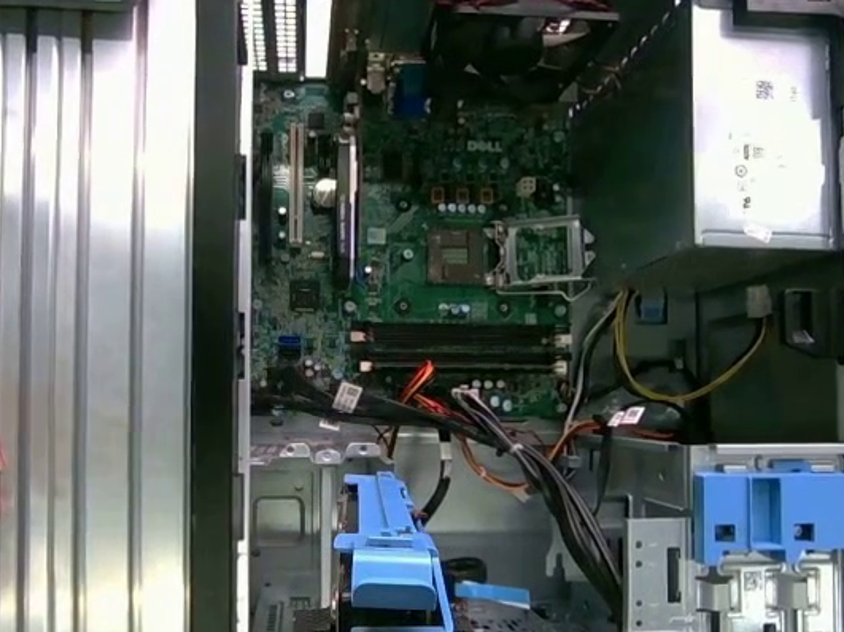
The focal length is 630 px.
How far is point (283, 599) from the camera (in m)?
0.46
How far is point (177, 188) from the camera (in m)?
0.47
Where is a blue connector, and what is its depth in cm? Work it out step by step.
Position in the image: (785, 512)
Edge pixels: (772, 464), (774, 558)
Size in the image = √((774 - 772)² + (558 - 464)²) = 94 px
Physical size ≈ 4.8 cm
Depth = focal length × physical size / size in the image = 630 × 4.8 / 94 = 32.2 cm
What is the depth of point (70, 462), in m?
0.45
